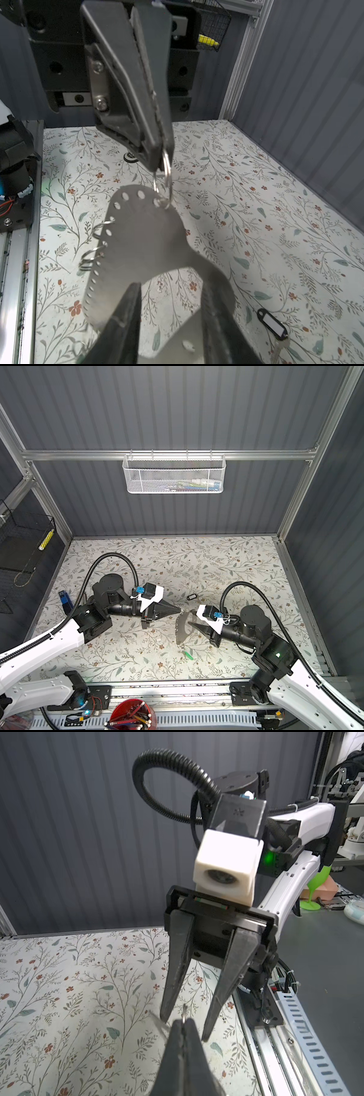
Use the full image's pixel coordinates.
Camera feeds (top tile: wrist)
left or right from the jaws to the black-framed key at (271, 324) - right
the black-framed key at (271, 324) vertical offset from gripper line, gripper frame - 10 in down
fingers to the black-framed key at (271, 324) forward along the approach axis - 5 in
